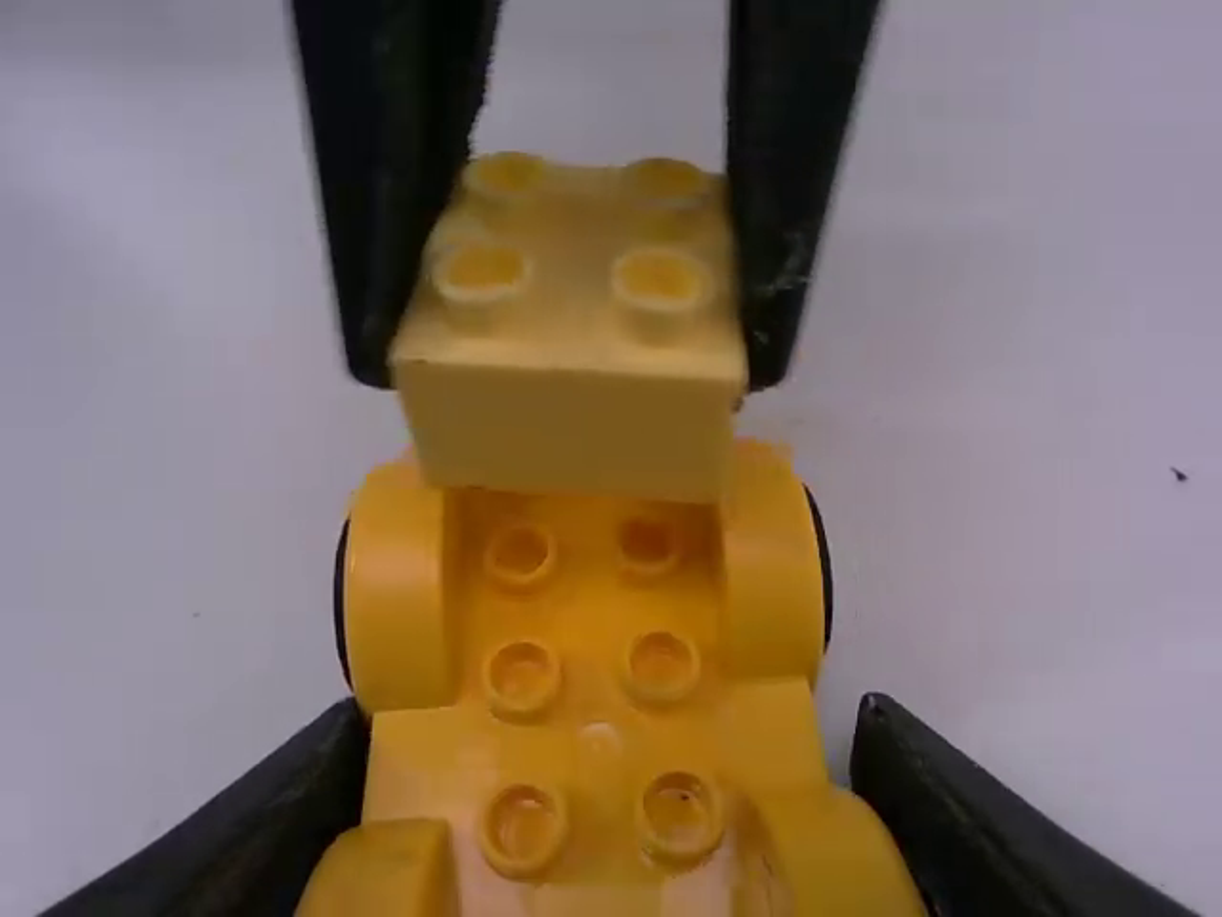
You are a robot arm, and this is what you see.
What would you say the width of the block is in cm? 3.2cm
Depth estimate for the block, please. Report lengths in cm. 7.2cm
